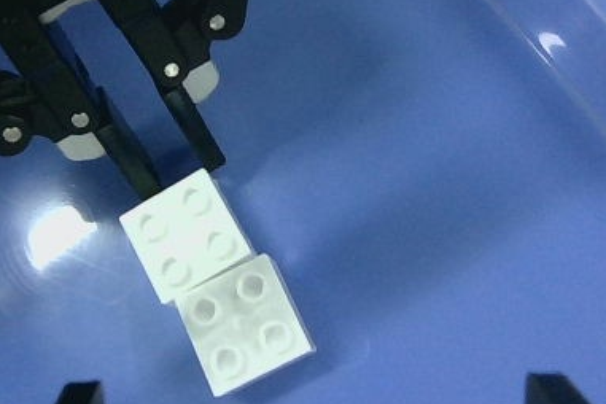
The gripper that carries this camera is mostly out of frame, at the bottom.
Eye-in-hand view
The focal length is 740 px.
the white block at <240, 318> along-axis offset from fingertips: 0.058 m
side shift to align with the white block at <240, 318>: left: 0.016 m
